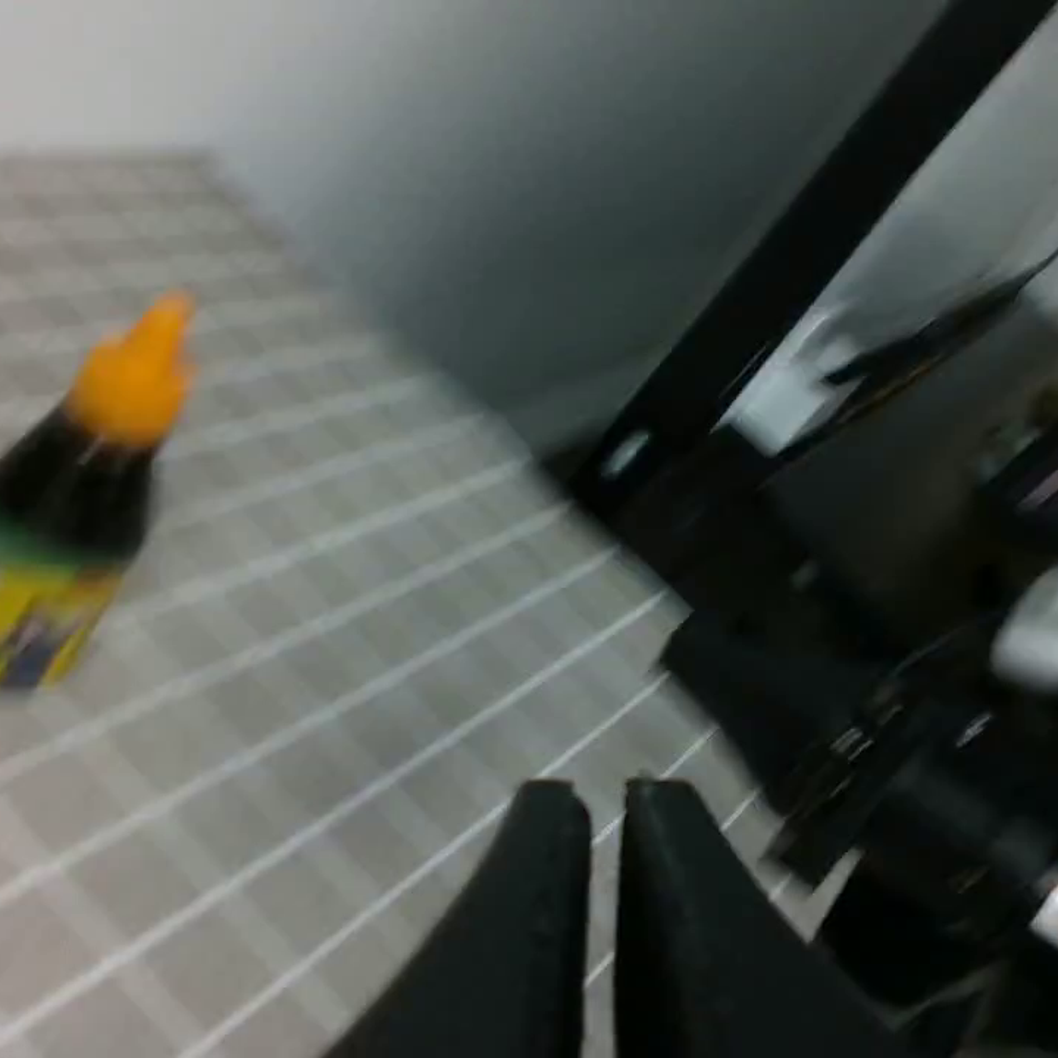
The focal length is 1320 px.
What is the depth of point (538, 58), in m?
1.006
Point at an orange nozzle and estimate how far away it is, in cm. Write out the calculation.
Pixel: (131, 388)
Endpoints: (101, 437), (188, 297)
Apparent size = √((188 - 101)² + (437 - 297)²) = 165 px
Actual size ≈ 5.5 cm
Depth = focal length × actual size / apparent size = 1320 × 5.5 / 165 = 44.0 cm
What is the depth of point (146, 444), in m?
0.440
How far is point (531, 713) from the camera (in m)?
0.650
